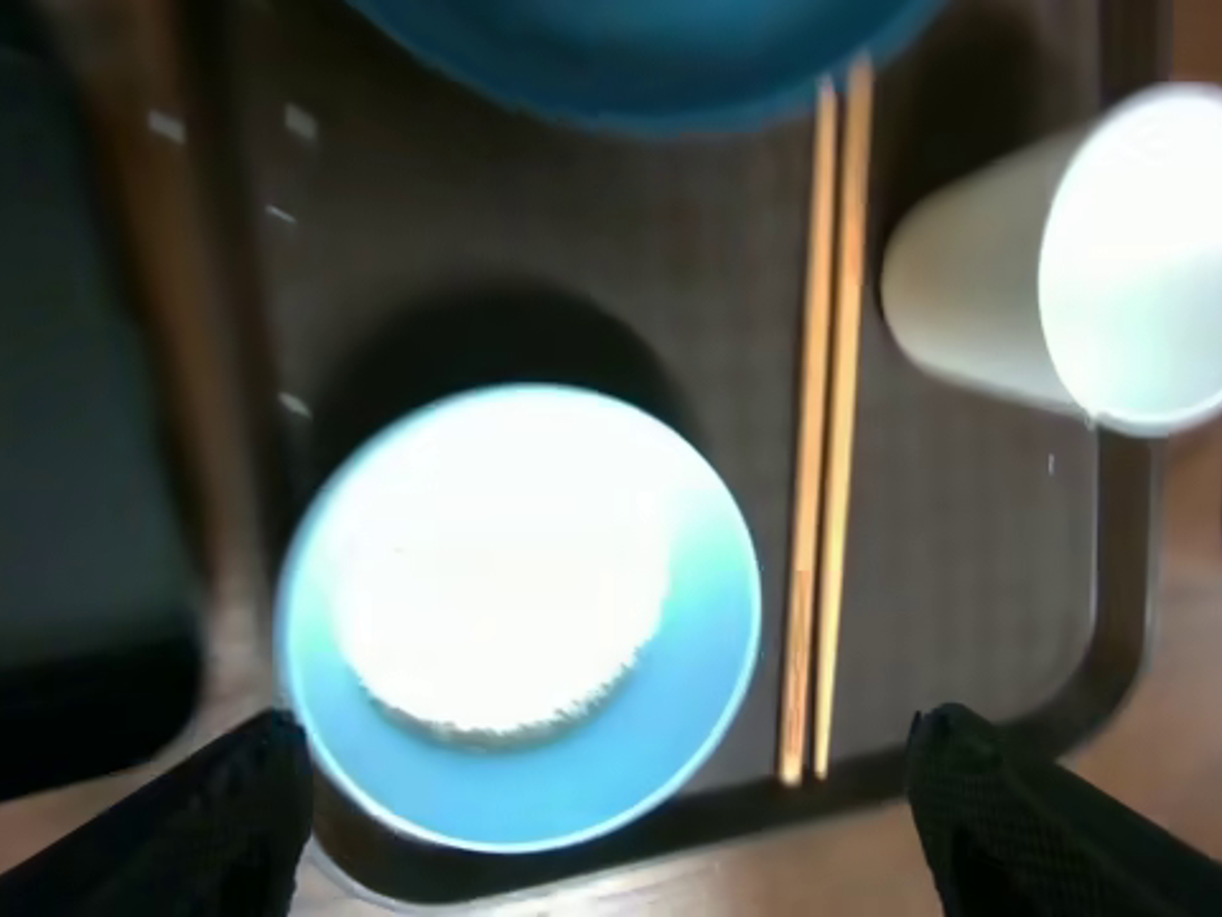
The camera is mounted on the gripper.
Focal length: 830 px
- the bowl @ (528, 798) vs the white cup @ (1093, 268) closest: The white cup.
